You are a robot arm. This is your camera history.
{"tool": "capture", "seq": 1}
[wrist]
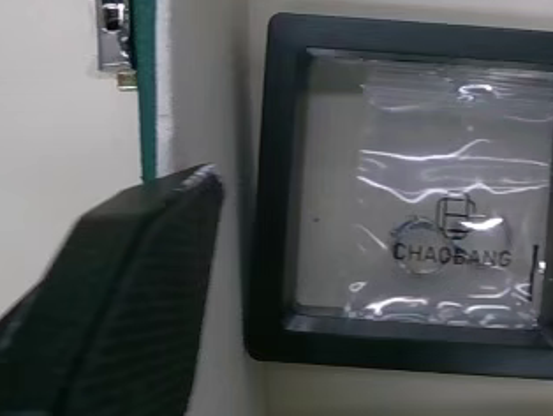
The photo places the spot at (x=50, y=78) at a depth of 6.7 inches.
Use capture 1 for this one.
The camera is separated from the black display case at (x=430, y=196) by 5.6 inches.
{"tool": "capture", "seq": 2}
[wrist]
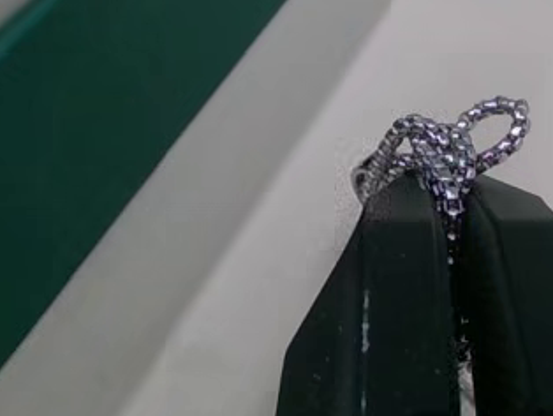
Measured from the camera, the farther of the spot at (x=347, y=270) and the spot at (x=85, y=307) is the spot at (x=85, y=307).
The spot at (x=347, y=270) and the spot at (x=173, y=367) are 3.3 inches apart.
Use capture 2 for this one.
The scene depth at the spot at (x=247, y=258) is 6.2 inches.
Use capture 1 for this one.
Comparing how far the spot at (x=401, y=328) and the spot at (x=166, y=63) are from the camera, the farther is the spot at (x=401, y=328).
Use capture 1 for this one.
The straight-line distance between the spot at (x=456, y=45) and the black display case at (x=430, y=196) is 1.3 inches.
